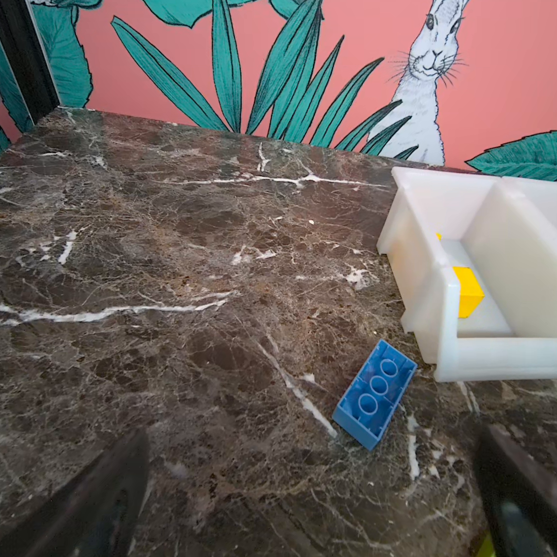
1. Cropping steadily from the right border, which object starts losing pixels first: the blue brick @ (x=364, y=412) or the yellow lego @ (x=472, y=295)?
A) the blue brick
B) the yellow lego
B)
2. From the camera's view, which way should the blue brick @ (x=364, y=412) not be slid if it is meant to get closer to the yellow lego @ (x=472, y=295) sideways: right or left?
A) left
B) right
A)
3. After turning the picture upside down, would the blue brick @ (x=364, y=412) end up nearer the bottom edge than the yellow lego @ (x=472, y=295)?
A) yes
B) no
B)
